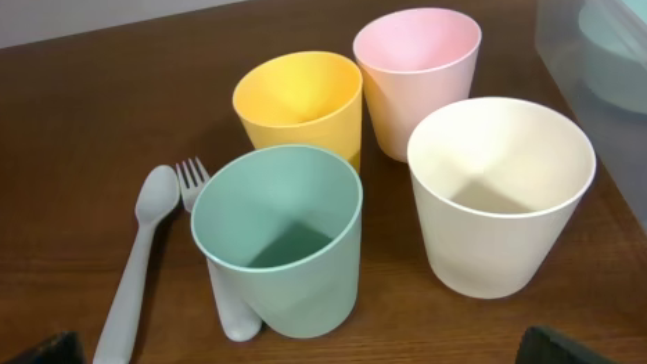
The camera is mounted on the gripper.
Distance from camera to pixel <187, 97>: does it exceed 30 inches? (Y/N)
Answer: N
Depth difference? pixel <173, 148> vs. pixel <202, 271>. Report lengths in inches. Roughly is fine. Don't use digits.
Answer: Four inches
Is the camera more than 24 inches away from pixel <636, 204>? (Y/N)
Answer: N
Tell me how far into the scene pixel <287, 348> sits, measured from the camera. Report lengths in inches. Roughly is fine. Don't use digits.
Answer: Nine inches
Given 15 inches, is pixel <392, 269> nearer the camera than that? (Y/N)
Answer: Y
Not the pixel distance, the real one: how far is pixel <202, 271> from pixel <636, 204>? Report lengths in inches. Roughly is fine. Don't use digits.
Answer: Ten inches
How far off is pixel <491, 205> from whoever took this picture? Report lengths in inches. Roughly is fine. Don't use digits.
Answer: Ten inches
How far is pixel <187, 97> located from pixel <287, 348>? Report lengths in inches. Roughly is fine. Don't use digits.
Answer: Eleven inches
